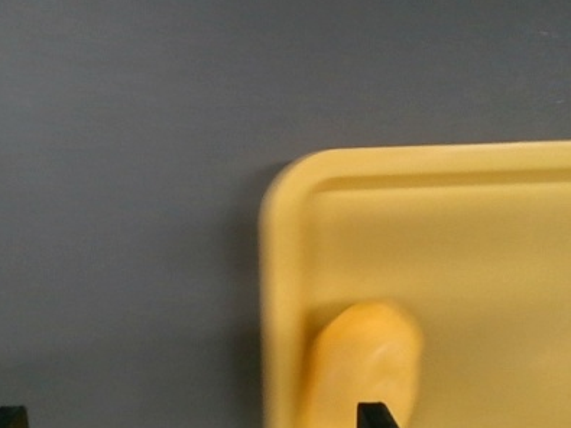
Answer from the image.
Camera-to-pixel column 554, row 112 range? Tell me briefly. The depth is 12.9 inches.
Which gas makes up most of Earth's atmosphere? Nitrogen
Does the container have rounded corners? Yes, the corner that can be seen is rounded.
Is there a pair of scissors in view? No, there isn't.
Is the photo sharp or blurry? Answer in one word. Blurry
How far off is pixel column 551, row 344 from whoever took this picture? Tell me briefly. About 13.4 inches from the camera.
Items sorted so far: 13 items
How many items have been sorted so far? 13 items
